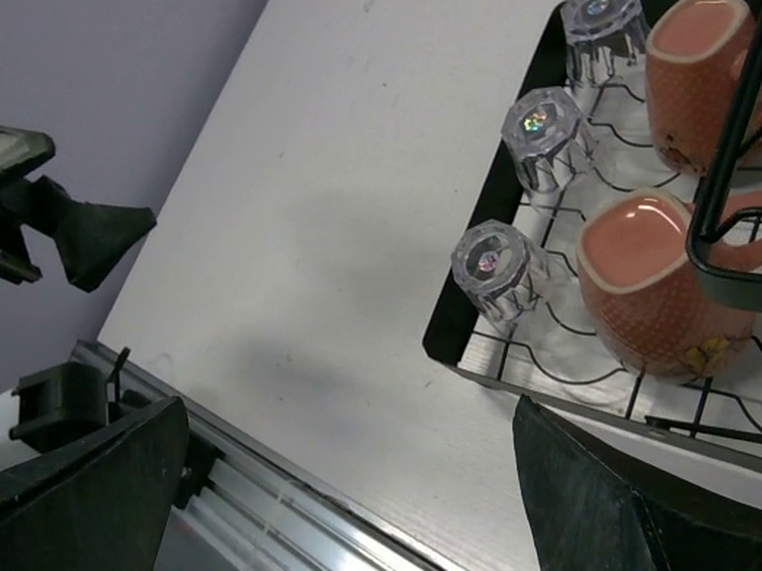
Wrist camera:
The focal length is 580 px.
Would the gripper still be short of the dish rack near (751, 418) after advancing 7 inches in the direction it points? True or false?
false
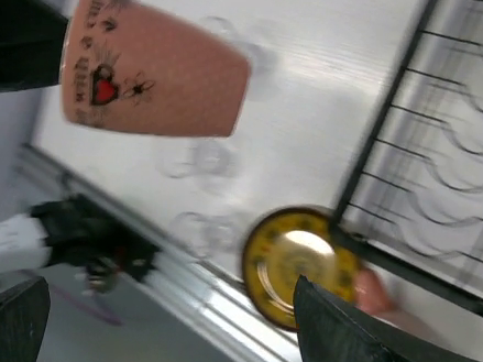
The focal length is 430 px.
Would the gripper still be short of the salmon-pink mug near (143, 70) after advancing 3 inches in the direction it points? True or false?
true
